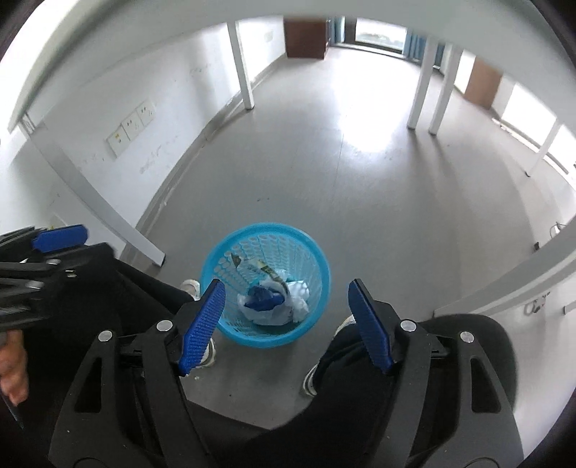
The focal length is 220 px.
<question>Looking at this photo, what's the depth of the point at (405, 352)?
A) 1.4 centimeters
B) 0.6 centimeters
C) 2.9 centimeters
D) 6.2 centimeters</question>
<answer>D</answer>
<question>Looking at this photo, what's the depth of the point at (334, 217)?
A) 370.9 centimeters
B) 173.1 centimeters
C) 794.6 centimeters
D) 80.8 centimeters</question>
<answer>D</answer>
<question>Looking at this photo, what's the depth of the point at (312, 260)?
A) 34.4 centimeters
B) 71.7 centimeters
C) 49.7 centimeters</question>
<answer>C</answer>
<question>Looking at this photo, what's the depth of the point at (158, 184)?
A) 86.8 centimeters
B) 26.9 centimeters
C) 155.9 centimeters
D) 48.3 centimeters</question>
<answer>A</answer>
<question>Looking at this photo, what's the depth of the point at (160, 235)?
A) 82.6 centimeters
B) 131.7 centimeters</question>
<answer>A</answer>
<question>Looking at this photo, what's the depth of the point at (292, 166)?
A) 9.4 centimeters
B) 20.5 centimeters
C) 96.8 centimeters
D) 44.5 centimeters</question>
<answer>C</answer>
